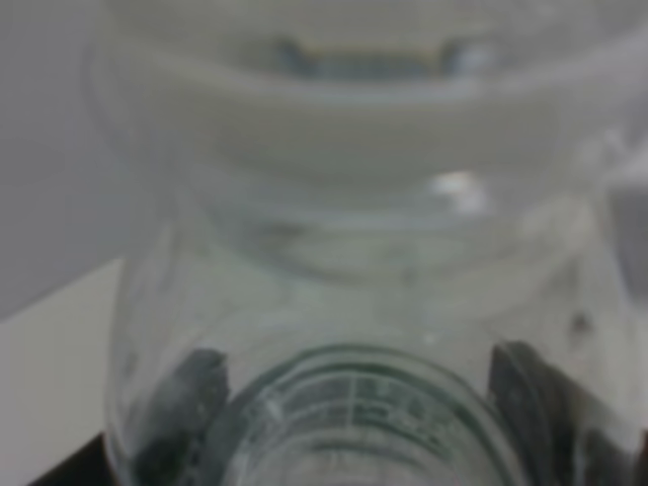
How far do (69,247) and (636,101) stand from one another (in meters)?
0.373

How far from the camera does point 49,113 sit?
1.134ft

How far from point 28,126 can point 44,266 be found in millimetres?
118

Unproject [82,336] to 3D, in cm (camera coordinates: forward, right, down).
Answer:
(39.0, -15.1, 6.1)

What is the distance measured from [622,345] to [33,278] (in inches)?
14.32

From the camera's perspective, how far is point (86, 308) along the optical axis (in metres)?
0.402

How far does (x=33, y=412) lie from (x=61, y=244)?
0.366ft

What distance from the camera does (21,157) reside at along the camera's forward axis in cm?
35.8

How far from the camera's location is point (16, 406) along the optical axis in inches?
14.71

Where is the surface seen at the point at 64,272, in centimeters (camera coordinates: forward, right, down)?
(42.3, -17.6, 2.3)

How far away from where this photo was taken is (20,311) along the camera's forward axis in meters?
0.416

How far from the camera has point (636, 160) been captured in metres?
0.349

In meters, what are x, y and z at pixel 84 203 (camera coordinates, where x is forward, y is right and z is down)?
(0.400, -0.154, -0.023)

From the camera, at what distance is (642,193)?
0.335 meters

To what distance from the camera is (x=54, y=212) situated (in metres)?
0.397

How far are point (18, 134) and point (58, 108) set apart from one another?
0.026 m

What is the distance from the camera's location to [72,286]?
0.416 meters

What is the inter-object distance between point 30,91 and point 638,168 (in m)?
0.333
